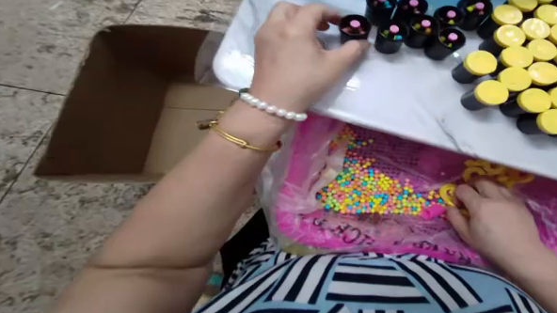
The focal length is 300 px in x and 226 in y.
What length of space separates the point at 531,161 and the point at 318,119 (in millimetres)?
237

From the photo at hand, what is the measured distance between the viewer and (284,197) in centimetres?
36.8

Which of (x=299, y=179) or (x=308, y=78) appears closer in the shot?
(x=308, y=78)

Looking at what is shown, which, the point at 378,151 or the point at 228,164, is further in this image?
the point at 378,151

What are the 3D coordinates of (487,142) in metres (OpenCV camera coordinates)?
(0.206, -0.012, 0.267)

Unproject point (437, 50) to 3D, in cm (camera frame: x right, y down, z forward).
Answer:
(15.8, -14.4, 27.0)

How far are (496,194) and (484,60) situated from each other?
218mm

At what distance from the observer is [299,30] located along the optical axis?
229 mm

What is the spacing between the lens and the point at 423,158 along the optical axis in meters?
0.398

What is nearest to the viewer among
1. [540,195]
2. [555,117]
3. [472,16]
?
[555,117]

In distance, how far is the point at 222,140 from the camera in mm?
271

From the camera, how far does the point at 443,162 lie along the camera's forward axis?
0.392 metres

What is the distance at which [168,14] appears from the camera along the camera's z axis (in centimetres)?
111.2

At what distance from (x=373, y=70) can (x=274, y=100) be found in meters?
0.120

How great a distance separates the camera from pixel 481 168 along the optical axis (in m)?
0.376

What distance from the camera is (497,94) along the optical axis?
228 millimetres

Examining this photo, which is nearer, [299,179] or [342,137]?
[299,179]

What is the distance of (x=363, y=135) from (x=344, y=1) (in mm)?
224

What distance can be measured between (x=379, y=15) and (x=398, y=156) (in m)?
0.246

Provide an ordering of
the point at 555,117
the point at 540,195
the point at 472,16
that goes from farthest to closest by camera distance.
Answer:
the point at 540,195 > the point at 472,16 > the point at 555,117

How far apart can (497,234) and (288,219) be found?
225 millimetres

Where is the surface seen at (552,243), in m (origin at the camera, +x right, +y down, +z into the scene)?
(0.314, 0.145, 0.311)

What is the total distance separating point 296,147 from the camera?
34.6 cm
